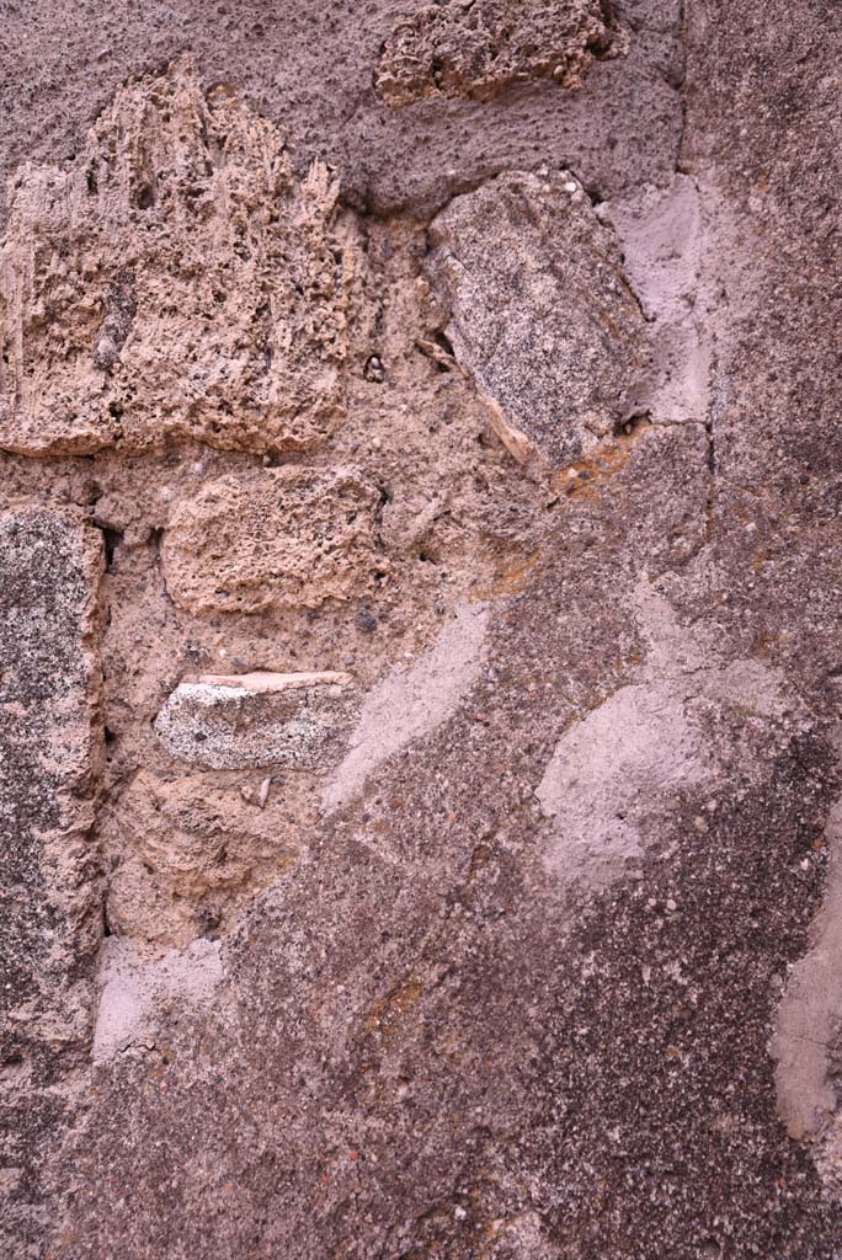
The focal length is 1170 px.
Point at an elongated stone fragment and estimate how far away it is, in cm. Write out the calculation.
Pixel: (259, 721)
Edges: (155, 726), (355, 716)
Apparent size = sqrt((355 - 155)^2 + (726 - 716)^2) = 200 px
Real size ≈ 18.3 cm
Depth = focal length * real size / apparent size = 1170 * 18.3 / 200 = 107.1 cm
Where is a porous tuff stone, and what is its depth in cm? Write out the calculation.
Pixel: (538, 309)
Edges: (490, 180), (591, 448)
Apparent size = sqrt((591 - 490)^2 + (448 - 180)^2) = 286 px
Real size ≈ 26.2 cm
Depth = focal length * real size / apparent size = 1170 * 26.2 / 286 = 107.2 cm
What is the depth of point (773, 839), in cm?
95.5
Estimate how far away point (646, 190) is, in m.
1.083
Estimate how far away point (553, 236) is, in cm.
107.5
